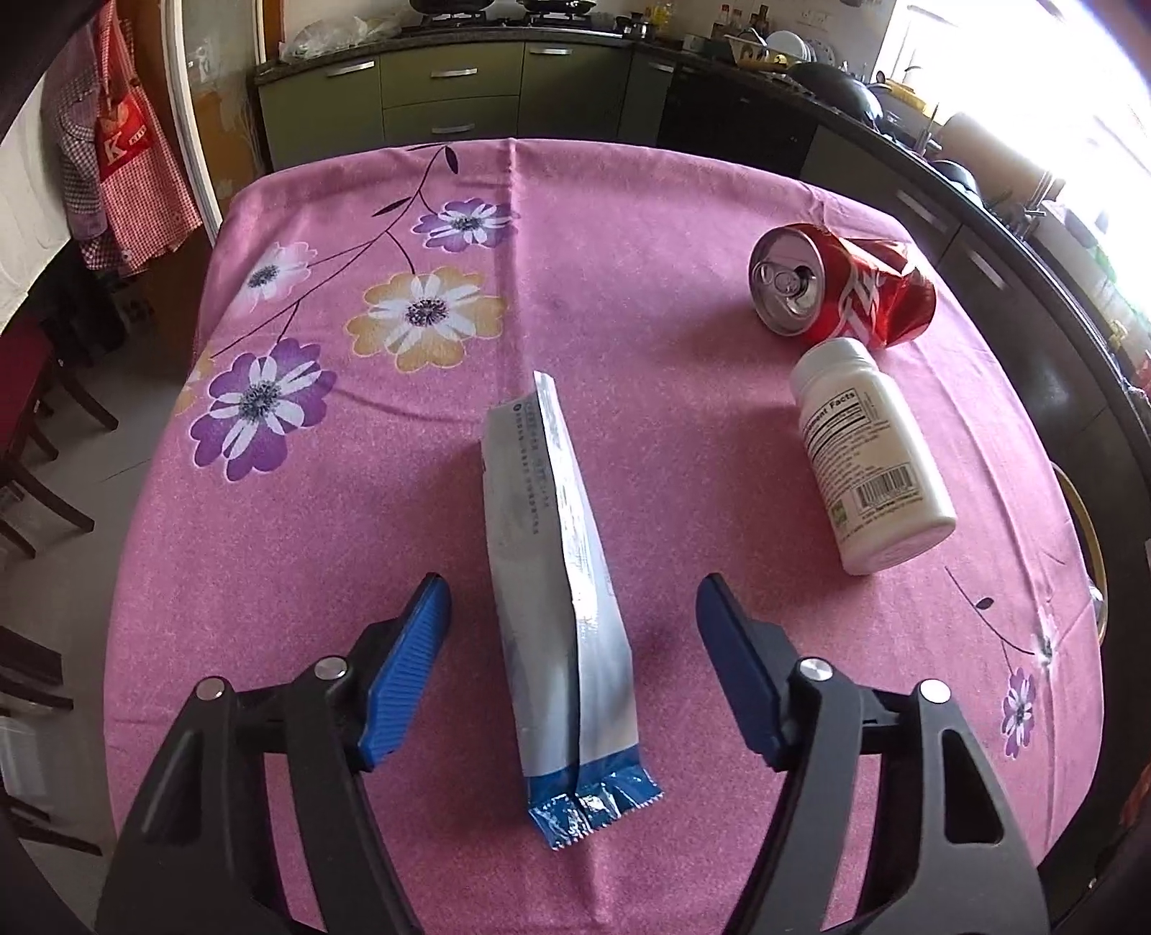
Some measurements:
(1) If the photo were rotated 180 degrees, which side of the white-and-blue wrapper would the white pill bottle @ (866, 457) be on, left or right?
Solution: left
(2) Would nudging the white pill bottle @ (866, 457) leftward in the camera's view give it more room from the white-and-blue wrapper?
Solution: no
